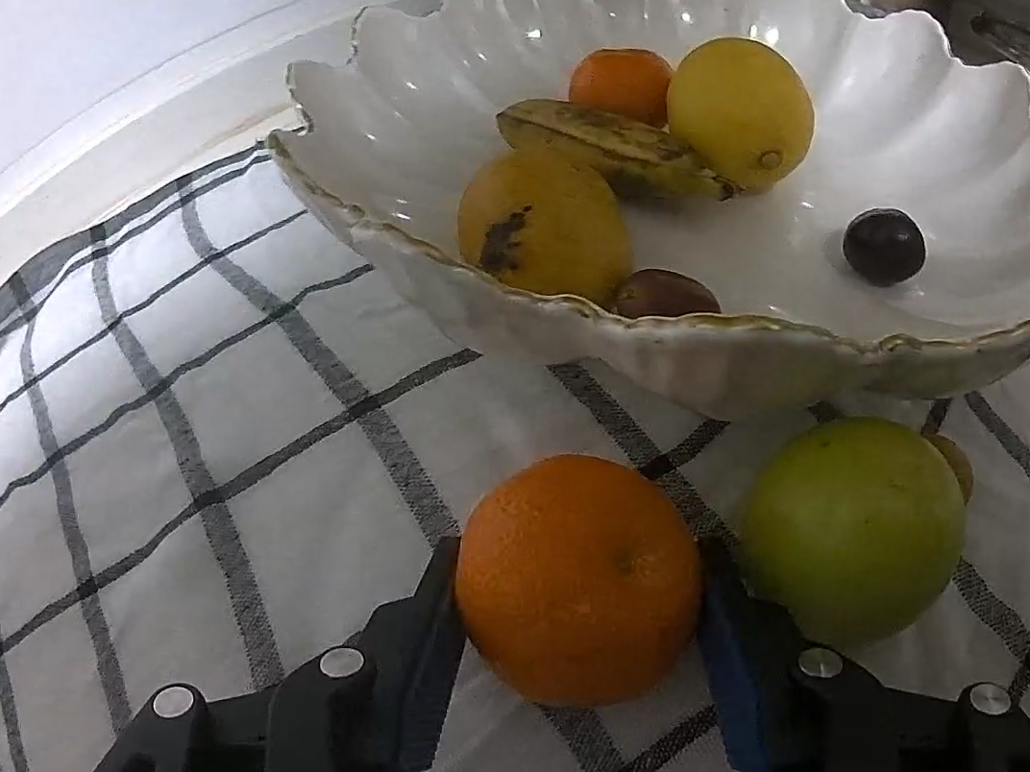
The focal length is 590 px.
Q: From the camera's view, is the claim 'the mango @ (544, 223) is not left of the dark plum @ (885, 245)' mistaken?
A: yes
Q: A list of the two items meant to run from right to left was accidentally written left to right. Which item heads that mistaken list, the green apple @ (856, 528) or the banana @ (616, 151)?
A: the banana
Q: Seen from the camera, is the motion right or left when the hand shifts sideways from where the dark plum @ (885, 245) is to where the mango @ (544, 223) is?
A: left
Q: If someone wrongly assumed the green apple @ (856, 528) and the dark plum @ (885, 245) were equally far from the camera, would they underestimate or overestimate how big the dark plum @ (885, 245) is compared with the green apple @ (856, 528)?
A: underestimate
